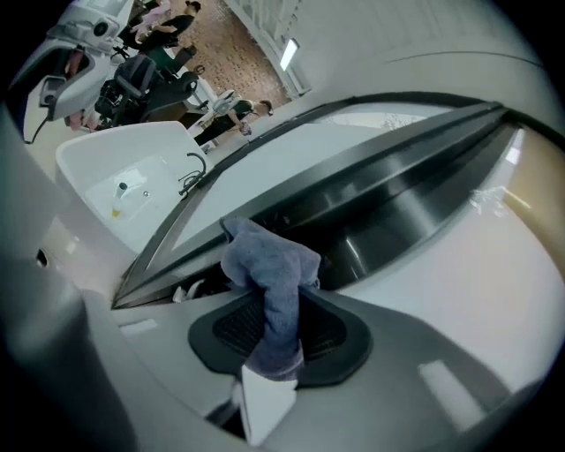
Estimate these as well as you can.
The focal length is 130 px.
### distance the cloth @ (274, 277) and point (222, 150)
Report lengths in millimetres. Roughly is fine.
3030mm

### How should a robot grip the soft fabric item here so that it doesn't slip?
Pinch a thick fold firmly

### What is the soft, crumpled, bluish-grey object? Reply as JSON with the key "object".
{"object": "cloth"}

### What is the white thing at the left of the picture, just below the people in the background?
It is a white basin, like a sink or tub.

